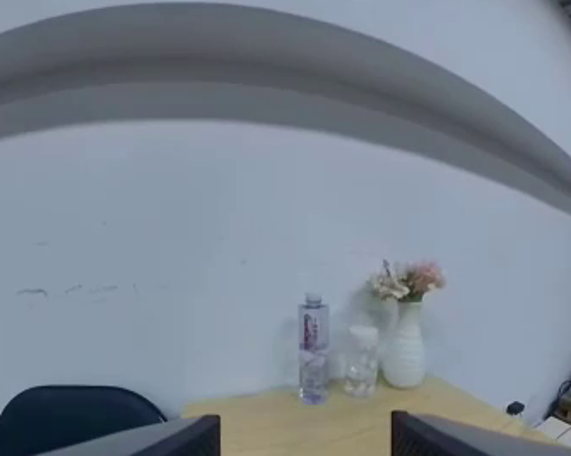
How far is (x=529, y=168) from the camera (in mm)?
841

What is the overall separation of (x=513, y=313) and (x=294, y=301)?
87.6cm

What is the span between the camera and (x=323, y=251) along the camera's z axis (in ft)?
1.88

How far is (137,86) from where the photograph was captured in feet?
1.71

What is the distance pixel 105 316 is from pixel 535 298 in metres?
1.47

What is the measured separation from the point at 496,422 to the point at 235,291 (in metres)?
0.58

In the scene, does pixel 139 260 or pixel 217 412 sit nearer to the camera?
pixel 217 412

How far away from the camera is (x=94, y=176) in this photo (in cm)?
48.1

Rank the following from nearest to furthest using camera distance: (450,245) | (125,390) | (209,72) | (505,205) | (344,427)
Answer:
(344,427)
(125,390)
(209,72)
(450,245)
(505,205)

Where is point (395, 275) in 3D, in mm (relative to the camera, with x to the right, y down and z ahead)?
(229, 93, 500)

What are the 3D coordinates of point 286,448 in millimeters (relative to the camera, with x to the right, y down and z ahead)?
(-3, 343, 309)

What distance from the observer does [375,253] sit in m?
0.60

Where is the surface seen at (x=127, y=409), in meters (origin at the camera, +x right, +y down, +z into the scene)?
(-0.319, 0.332, 0.378)

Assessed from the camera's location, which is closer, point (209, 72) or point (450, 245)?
point (209, 72)

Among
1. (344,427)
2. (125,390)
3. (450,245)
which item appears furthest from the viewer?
(450,245)

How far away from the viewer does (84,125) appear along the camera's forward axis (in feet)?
1.60

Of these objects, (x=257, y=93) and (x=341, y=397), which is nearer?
(x=341, y=397)

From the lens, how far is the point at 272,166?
0.57 meters

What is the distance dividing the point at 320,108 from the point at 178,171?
0.35 metres

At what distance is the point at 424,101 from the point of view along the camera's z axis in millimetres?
668

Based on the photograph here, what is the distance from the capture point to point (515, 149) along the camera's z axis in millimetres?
803

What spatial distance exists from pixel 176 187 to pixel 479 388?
3.690 feet

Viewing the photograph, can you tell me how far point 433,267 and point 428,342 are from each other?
304 mm
